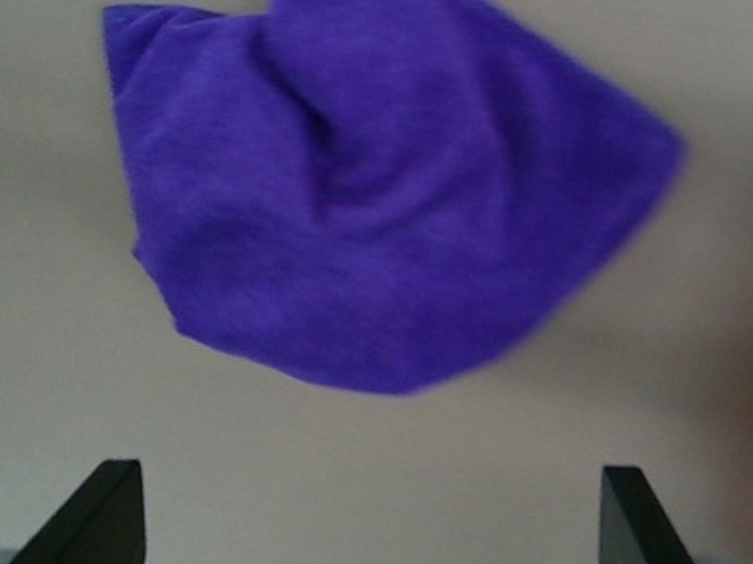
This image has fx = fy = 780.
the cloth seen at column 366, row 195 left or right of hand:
left
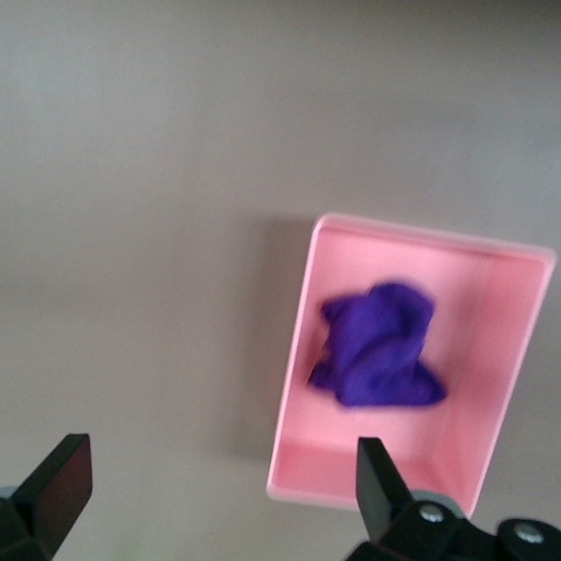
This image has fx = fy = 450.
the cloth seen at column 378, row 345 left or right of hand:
right
